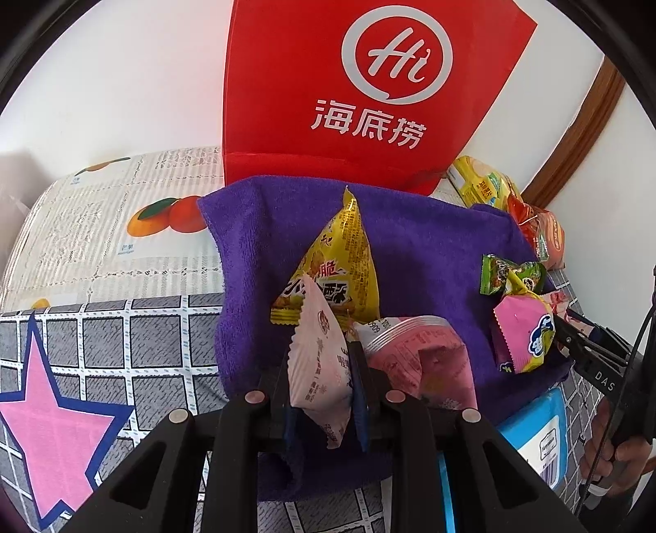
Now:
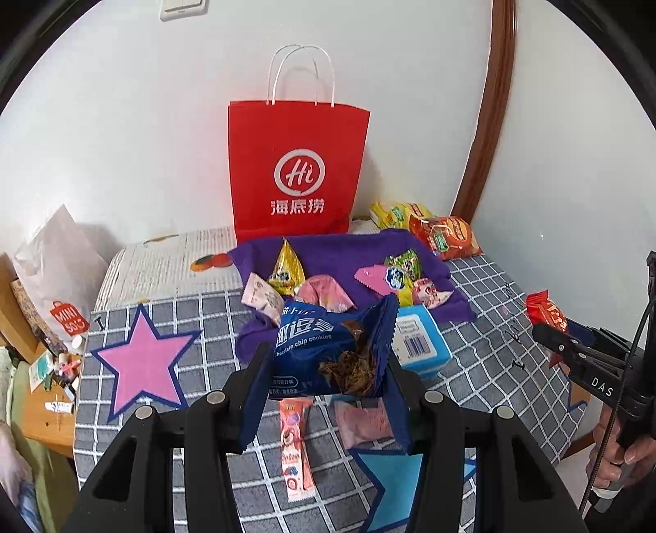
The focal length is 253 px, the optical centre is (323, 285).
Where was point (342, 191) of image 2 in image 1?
[461, 121]
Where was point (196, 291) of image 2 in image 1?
[124, 294]
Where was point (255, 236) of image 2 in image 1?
[264, 169]
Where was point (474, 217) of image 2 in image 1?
[545, 211]
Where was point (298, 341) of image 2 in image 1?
moved
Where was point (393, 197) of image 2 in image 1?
[476, 157]
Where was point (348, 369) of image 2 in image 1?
moved
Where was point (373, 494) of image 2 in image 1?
out of view
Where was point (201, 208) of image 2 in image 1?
[172, 112]
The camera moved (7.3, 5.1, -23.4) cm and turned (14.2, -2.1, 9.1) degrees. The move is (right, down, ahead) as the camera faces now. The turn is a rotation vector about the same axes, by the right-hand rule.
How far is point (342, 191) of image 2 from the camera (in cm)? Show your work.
In image 1: (461, 121)
Lens distortion: too large to triangulate
Depth by eye: about 43.0 cm
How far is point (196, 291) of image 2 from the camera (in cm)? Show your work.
In image 1: (124, 294)
Lens distortion: too large to triangulate
Depth by eye: about 36.9 cm
